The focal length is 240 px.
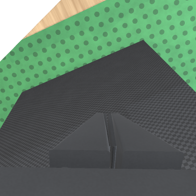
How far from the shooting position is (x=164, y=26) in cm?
123.5

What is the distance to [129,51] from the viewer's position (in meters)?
1.19

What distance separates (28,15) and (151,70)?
22.31 inches

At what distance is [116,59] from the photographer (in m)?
1.16

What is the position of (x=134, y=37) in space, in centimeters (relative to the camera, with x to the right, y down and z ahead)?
(19.1, -31.8, 125.2)

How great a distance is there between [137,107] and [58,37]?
70.2 centimetres

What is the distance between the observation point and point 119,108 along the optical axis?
2.470 ft

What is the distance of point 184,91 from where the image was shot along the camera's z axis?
68.8 centimetres

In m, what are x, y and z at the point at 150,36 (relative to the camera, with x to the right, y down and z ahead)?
(0.275, -0.323, 1.254)

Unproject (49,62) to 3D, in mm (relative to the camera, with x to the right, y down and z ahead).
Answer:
(-269, -193, 1291)

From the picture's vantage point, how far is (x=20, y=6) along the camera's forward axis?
0.43m

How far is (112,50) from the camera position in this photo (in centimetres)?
127.6

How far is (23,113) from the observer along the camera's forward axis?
1058 millimetres

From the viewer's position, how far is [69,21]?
120.2cm
